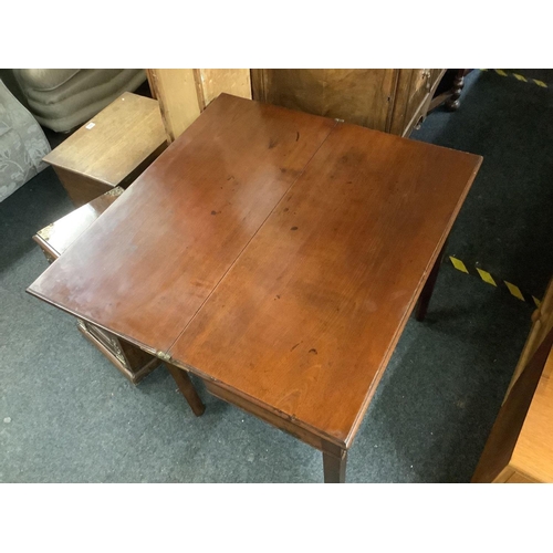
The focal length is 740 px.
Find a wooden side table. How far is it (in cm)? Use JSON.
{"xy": [89, 330], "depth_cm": 206.7}
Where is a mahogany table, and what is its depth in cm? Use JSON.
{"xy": [270, 260], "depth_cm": 155.3}
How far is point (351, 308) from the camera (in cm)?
146.9
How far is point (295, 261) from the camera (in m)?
1.544
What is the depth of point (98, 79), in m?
2.672
